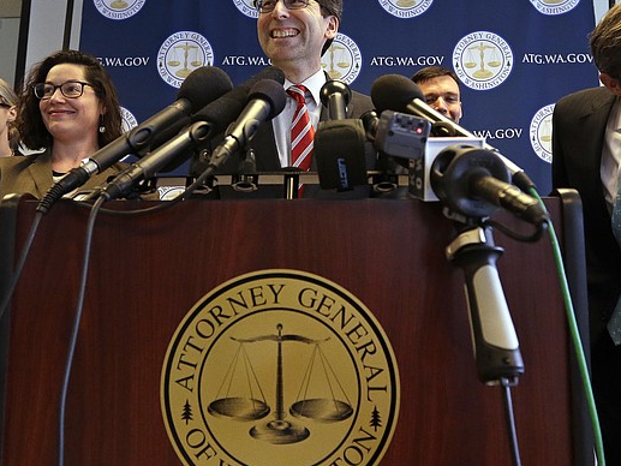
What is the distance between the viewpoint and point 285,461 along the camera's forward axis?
0.66 m

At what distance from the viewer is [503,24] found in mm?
3355

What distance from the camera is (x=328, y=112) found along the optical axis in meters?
1.05

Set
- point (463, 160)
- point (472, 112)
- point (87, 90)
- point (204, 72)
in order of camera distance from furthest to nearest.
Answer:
point (472, 112)
point (87, 90)
point (204, 72)
point (463, 160)

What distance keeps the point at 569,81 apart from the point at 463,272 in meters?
3.01

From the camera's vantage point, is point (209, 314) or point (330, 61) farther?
point (330, 61)

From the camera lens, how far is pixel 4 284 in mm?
697

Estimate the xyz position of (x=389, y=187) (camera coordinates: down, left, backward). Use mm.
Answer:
(-52, -92, -757)

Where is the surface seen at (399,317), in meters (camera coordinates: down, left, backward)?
(0.09, -0.09, -0.67)

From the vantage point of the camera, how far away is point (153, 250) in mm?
698

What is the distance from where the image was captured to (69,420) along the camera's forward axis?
684mm

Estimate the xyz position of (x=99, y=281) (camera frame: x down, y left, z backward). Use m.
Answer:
(0.05, 0.23, -0.70)

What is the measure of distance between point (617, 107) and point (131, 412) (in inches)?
47.1

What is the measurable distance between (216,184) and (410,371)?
0.31 m

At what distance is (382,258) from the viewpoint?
68cm

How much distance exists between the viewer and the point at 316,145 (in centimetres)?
71

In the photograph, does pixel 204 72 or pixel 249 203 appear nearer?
pixel 249 203

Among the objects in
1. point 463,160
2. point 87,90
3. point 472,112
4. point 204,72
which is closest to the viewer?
point 463,160

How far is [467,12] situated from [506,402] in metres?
3.13

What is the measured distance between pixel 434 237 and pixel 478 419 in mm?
189

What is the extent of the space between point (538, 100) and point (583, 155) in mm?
2079

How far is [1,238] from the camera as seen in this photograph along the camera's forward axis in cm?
70

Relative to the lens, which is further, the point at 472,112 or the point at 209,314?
the point at 472,112
